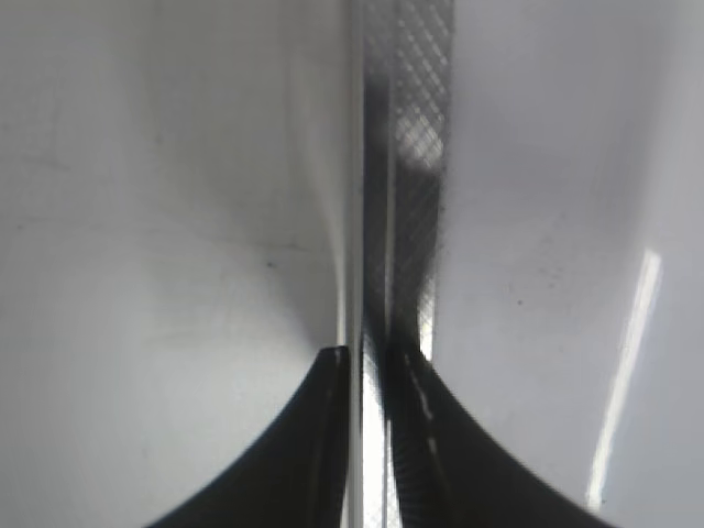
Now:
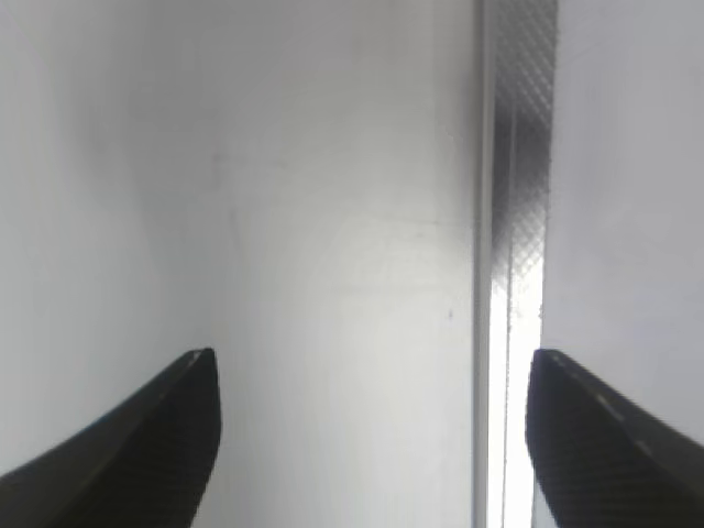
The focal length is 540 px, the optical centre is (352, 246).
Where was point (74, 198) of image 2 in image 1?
out of view
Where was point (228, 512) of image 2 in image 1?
out of view
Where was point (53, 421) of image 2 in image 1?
out of view
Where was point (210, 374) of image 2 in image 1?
on the gripper
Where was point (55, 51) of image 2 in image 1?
out of view
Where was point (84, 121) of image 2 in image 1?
out of view
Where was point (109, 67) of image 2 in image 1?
out of view
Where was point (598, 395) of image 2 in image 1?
on the gripper
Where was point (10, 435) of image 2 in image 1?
out of view
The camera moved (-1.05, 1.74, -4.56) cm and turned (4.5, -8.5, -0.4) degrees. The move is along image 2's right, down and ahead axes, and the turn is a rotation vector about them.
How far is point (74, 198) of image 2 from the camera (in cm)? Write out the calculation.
In image 1: out of view, so can't triangulate
Depth by eye ≈ 17.8 cm
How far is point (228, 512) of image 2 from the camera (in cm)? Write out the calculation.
In image 1: out of view, so can't triangulate
Depth by eye ≈ 21.8 cm
